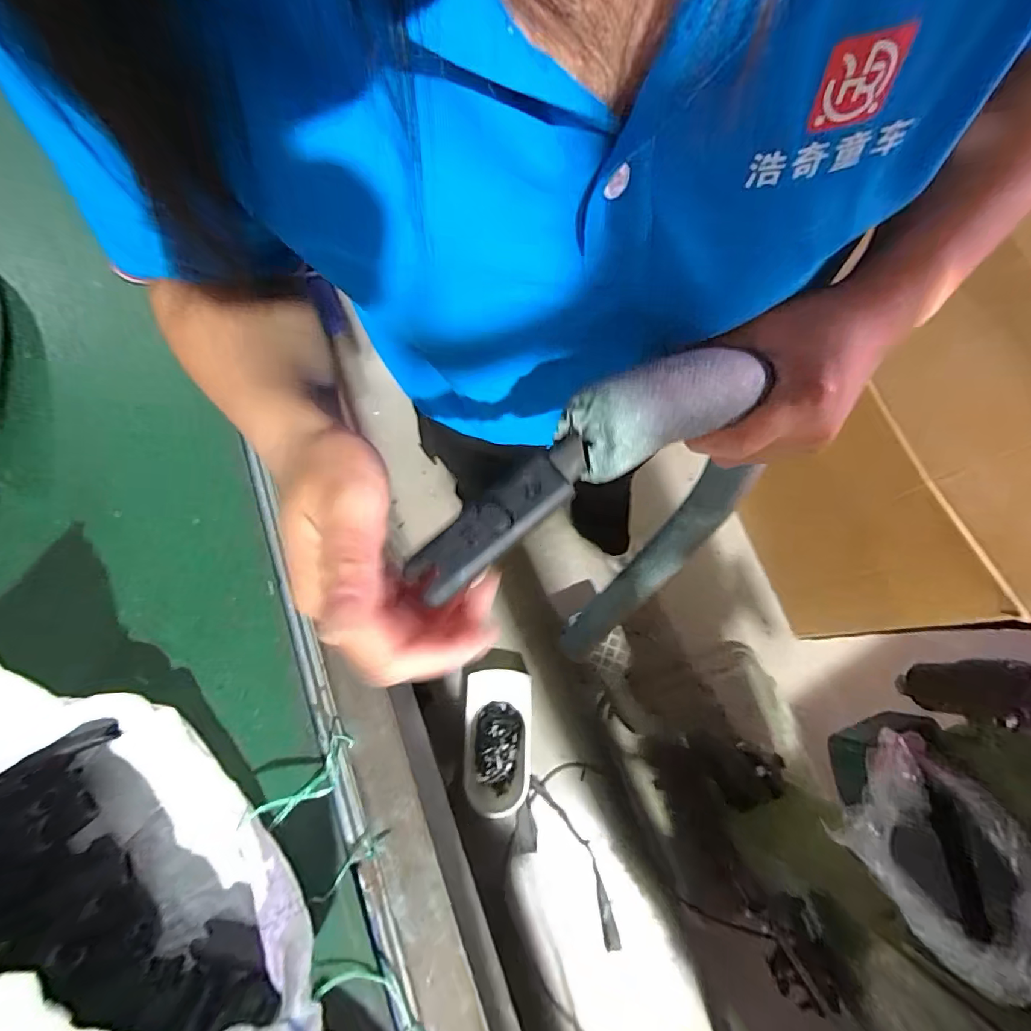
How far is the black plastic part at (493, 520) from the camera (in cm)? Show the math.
Opposite edges: (412, 588), (582, 441)
Actual size ≈ 9.7 cm
Size in the image = √((582 − 412)² + (588 − 441)²) = 225 px
Focal length ≈ 480 px
Depth = focal length × actual size ÷ size in the image = 480 × 9.7 ÷ 225 = 20.7 cm
